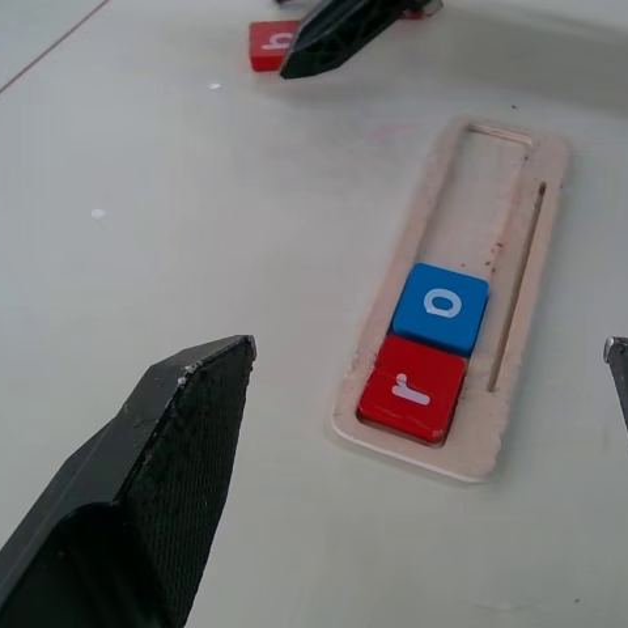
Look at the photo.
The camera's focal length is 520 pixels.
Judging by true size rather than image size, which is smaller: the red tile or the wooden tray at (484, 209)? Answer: The red tile.
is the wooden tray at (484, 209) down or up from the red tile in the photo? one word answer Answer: Up.
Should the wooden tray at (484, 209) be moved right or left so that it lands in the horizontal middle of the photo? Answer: Left.
